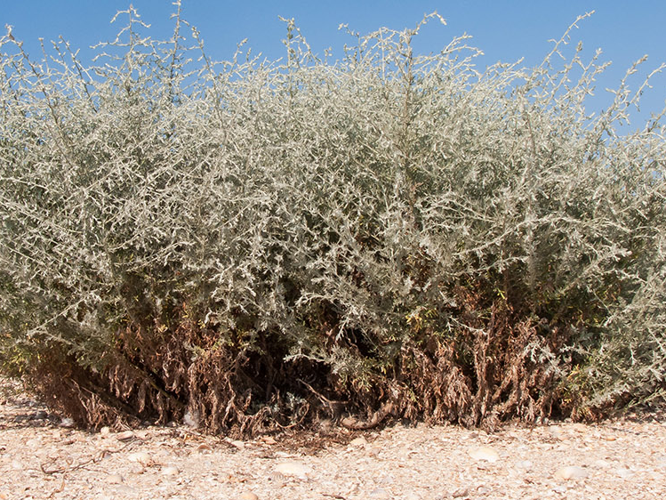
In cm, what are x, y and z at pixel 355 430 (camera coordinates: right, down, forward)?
(13, 108, 537)

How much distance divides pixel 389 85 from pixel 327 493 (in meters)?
2.21

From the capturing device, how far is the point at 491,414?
5257 millimetres

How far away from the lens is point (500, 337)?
5.10 metres

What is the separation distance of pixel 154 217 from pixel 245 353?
1091 millimetres

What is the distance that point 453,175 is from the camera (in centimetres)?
498

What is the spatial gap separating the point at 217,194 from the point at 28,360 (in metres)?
1.68

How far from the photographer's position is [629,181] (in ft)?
16.8

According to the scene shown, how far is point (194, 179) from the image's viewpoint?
491 centimetres

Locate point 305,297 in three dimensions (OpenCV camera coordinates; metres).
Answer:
(-0.15, 0.25, 4.69)

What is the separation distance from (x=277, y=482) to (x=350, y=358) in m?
0.86

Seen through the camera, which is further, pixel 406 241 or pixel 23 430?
pixel 23 430

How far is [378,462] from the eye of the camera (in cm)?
475

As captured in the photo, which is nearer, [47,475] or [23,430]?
[47,475]

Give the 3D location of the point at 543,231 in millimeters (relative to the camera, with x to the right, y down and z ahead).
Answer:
(1152, -104, 4854)

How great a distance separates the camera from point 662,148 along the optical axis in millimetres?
5134

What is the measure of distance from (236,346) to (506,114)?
2.12 metres

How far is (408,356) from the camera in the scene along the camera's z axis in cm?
514

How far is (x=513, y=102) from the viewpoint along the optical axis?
5189mm

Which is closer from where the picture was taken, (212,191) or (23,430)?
(212,191)

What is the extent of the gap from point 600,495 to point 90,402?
3.01m
